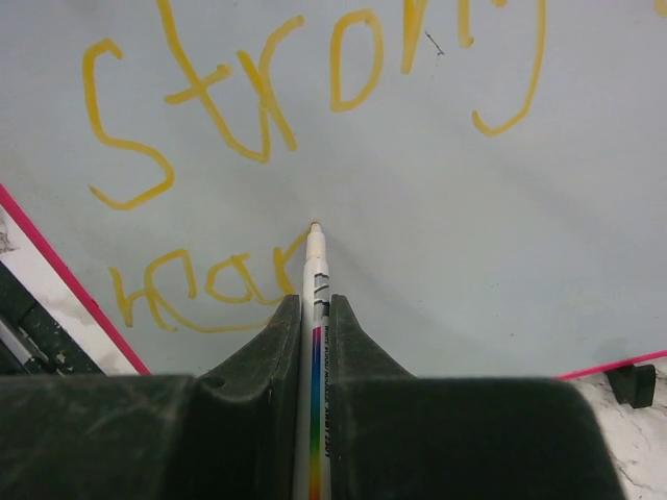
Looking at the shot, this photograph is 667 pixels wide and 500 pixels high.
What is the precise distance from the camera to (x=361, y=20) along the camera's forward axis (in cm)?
14.1

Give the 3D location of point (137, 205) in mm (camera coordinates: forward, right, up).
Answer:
(170, -83, 20)

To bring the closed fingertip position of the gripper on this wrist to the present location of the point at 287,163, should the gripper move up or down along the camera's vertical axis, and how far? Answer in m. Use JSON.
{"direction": "up", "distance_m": 0.056}

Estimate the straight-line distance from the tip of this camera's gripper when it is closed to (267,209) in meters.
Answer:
0.05

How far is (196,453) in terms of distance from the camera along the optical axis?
4.2cm

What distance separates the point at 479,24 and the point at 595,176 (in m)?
0.10

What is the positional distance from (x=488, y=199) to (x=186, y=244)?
0.459ft

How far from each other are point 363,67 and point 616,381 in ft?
0.91

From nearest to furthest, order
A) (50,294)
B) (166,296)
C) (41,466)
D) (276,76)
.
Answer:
(41,466) → (276,76) → (166,296) → (50,294)

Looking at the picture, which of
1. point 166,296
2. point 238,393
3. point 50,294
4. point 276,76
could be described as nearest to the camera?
point 238,393

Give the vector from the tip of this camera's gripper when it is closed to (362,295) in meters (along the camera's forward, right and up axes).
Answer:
(0.064, 0.019, -0.003)

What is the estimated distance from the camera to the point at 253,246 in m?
0.19

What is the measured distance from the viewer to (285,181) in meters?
0.17

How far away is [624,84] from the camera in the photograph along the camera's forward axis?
0.548ft

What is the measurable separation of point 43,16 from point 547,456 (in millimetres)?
174

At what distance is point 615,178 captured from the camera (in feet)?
0.63

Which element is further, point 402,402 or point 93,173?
point 93,173

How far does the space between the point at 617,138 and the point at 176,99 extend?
187 millimetres

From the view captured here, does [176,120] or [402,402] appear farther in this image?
[176,120]

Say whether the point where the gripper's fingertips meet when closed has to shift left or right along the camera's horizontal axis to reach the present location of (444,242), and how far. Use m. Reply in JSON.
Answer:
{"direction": "right", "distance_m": 0.059}

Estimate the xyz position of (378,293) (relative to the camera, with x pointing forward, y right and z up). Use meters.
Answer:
(0.214, 0.022, -0.021)

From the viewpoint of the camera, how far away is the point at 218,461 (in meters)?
0.05

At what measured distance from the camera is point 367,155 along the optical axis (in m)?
0.17

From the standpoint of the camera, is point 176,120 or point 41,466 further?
point 176,120

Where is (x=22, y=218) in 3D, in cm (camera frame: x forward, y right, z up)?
(16.7, -13.0, 1.4)

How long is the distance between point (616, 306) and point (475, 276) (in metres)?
0.10

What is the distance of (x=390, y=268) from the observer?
20.6 cm
